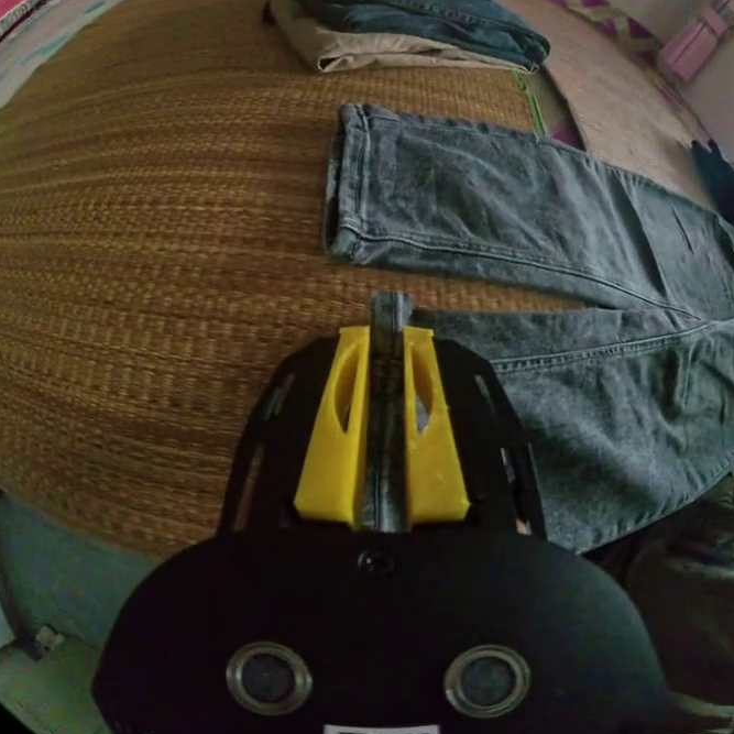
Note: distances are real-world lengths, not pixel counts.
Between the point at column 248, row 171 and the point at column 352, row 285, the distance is 5.5 inches.
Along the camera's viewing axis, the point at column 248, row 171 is 8.5 inches out.
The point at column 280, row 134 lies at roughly 8.9 inches from the camera.
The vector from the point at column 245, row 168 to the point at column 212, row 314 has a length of 5.2 inches.
